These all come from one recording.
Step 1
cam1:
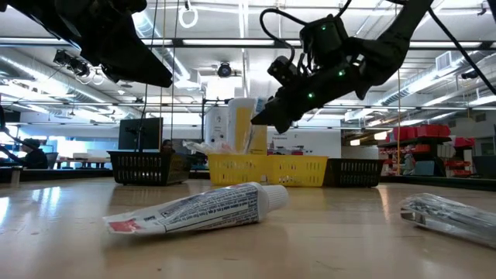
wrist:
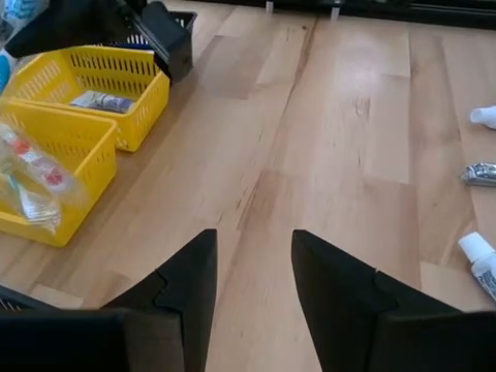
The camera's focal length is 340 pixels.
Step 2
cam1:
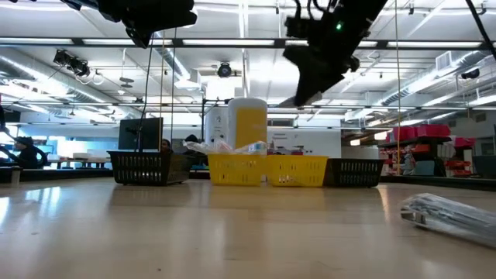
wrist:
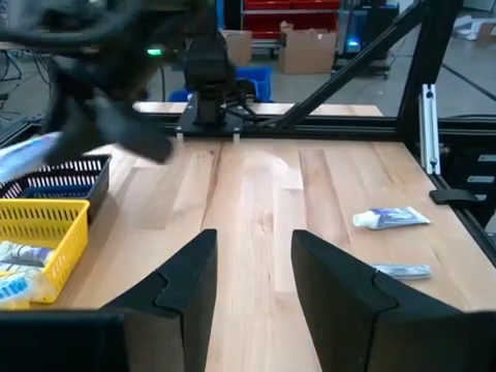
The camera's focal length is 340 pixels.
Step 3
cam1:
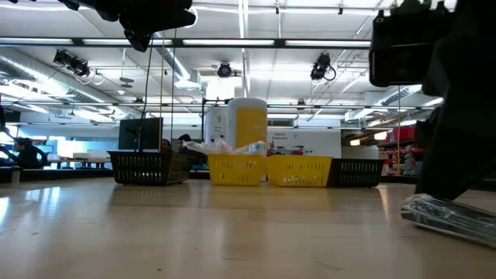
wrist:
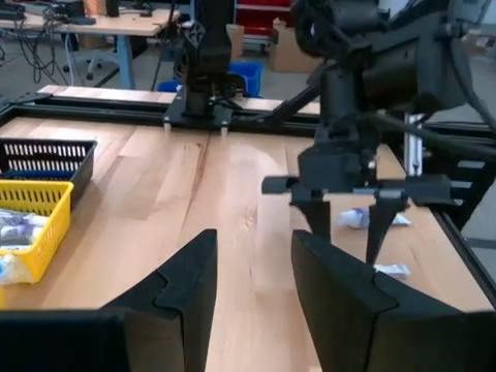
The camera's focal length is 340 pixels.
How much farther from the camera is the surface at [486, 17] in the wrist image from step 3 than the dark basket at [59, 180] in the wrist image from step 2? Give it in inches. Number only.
158.0
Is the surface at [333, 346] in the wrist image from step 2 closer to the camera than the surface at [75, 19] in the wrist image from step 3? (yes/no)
yes
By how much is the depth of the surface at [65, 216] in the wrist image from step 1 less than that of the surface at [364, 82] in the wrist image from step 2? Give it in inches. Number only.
132.4
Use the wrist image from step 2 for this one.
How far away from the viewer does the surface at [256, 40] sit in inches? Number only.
168.1
